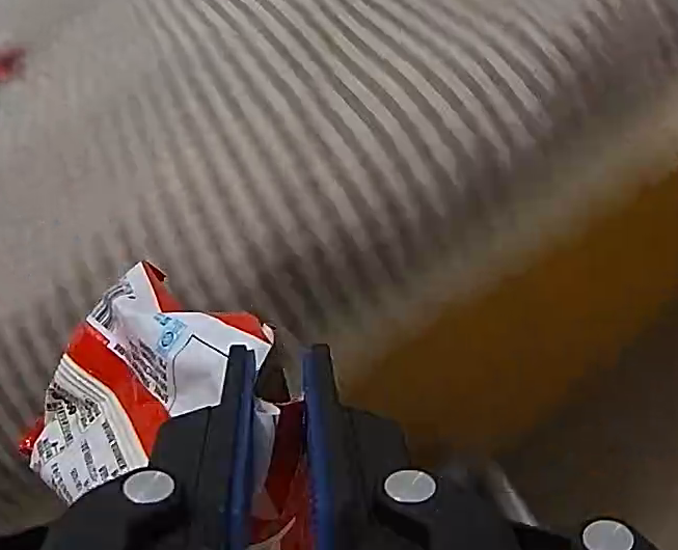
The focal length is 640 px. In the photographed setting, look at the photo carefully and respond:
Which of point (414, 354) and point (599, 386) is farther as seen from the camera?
point (599, 386)

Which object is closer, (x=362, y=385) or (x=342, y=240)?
(x=342, y=240)

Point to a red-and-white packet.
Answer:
[130,365]

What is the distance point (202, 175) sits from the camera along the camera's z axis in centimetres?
30.5

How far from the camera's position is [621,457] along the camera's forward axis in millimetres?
590

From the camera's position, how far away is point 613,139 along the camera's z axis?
324mm

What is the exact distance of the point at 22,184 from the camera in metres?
0.349

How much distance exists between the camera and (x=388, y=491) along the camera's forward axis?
8.6 cm

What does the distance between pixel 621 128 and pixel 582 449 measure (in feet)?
1.309

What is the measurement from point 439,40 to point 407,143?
6.8 centimetres

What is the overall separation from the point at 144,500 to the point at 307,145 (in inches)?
9.42

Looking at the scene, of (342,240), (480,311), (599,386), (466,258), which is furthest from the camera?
(599,386)

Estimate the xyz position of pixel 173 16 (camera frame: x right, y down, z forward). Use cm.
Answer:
(-11.9, -18.9, 43.0)

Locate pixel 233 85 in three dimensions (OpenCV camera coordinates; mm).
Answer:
(-58, -105, 342)

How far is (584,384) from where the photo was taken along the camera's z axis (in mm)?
649

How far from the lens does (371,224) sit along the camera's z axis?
0.297 meters

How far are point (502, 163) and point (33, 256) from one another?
0.242 meters

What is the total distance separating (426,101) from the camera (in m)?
0.301
